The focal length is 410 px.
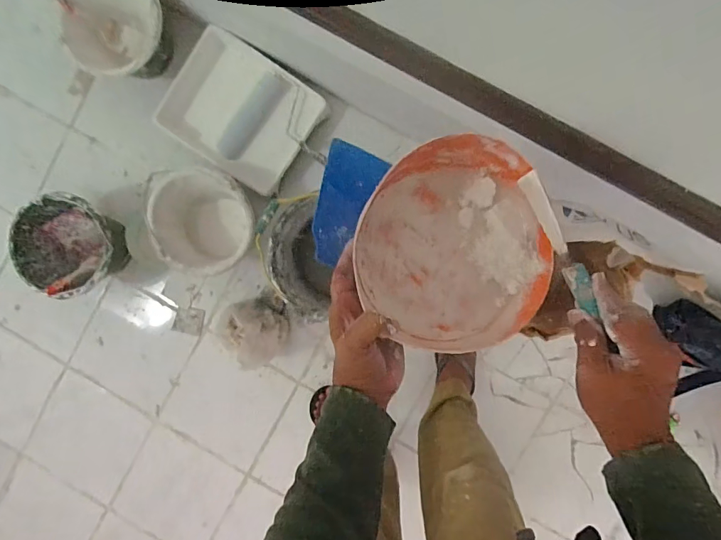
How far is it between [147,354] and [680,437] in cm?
139.4

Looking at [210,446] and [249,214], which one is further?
[210,446]

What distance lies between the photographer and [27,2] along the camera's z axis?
1.050 metres

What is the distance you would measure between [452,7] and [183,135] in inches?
27.39

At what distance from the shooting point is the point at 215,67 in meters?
1.006

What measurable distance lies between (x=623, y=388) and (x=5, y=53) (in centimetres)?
146.0

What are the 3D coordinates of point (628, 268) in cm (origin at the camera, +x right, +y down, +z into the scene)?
(37.0, -0.2, 57.0)

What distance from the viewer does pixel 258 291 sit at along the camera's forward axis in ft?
3.583

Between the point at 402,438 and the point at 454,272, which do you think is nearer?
the point at 454,272

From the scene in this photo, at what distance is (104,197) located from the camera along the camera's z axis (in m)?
1.080

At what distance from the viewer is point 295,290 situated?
35.50 inches

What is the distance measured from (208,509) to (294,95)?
1.136 m

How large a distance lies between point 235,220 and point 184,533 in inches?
35.76

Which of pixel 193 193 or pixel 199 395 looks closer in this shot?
pixel 193 193

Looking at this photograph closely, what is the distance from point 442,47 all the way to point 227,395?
993mm

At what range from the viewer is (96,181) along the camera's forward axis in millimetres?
1060

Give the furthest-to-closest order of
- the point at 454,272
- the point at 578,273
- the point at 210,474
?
1. the point at 210,474
2. the point at 454,272
3. the point at 578,273

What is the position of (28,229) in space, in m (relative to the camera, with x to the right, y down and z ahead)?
(-0.774, -0.095, 0.961)

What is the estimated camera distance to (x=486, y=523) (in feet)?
1.949

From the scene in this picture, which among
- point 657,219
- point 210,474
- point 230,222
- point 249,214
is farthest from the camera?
point 210,474

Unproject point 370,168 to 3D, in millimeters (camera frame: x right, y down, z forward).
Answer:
(10, -108, 438)

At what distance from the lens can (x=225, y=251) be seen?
1.076 metres

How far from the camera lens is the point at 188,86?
1021 mm
